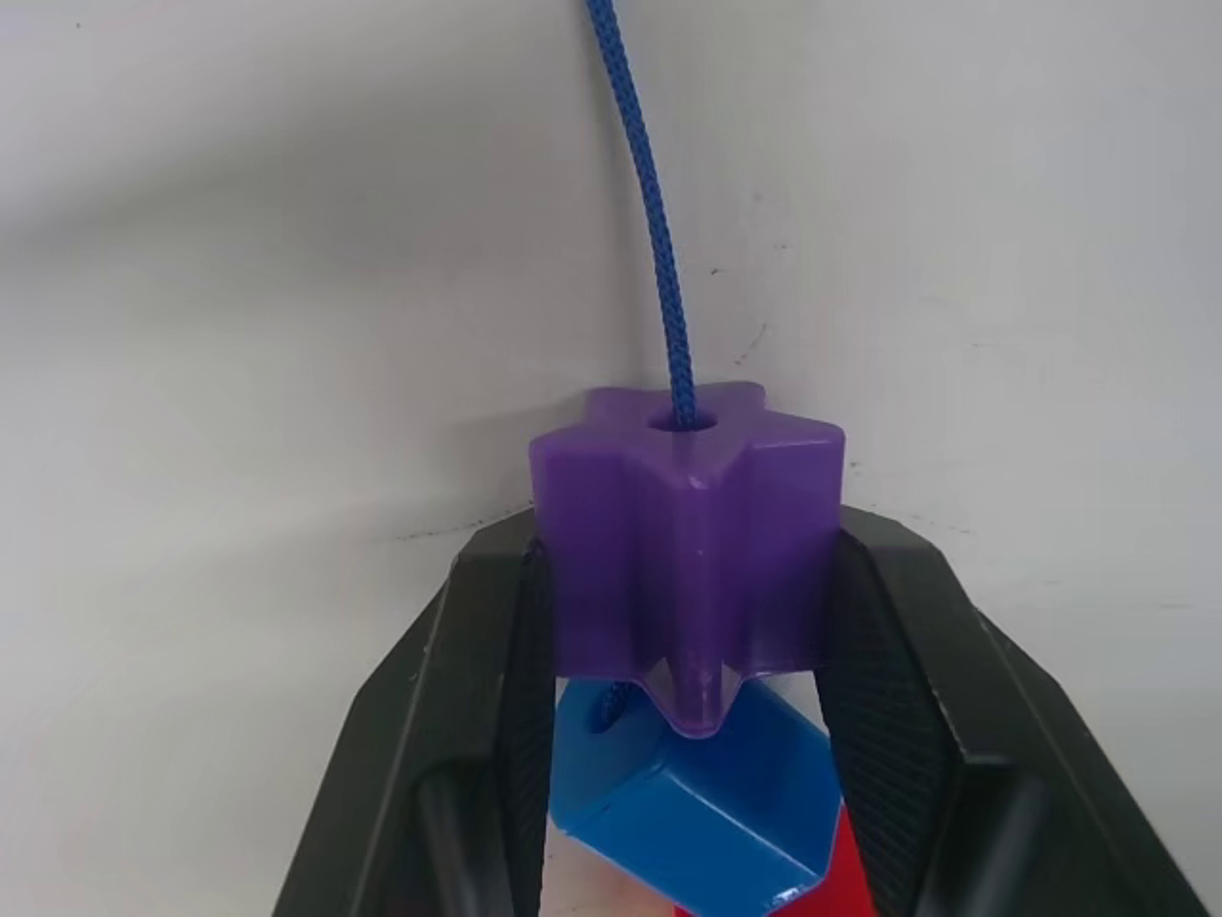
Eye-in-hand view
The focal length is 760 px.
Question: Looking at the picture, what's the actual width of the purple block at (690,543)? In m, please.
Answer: 0.031 metres

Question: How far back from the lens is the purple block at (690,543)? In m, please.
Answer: 0.075 metres

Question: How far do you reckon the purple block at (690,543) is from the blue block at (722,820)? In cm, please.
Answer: 3.9 centimetres

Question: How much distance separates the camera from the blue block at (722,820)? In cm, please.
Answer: 9.0 centimetres

